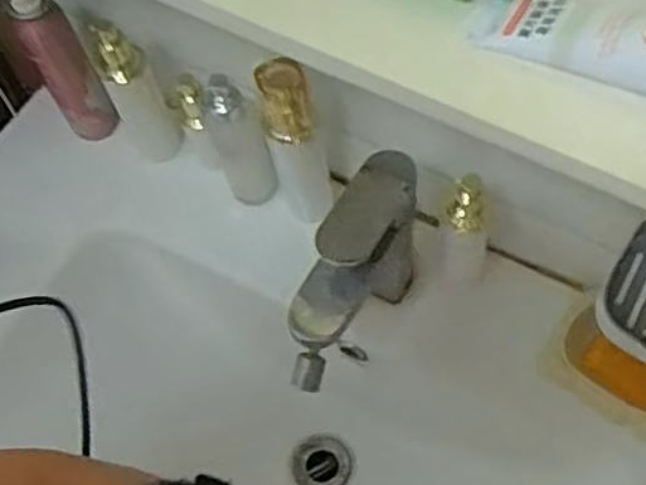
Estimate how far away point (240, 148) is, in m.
0.656
